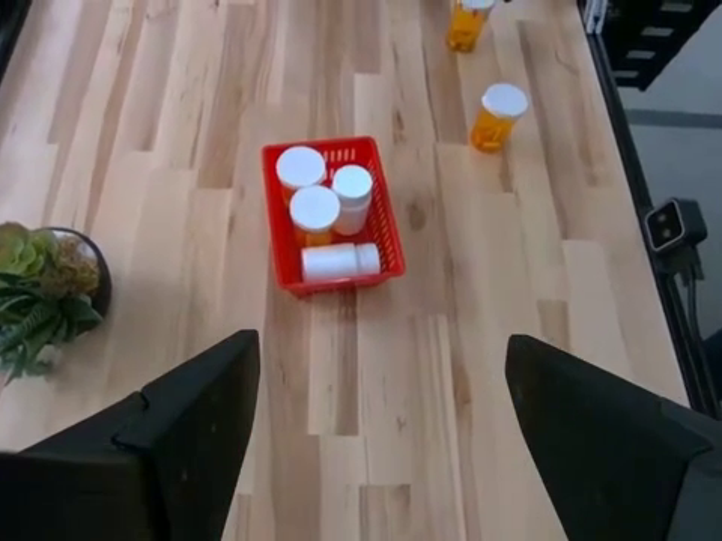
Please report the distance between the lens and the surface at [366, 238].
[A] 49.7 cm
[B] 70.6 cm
A
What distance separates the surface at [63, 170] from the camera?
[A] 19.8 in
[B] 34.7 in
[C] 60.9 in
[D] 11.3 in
A
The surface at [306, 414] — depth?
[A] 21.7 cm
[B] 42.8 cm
B
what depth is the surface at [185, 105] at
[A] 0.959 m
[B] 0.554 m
B
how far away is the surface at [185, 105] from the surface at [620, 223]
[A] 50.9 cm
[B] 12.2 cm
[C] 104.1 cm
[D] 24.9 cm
A
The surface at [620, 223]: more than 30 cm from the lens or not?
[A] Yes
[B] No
A
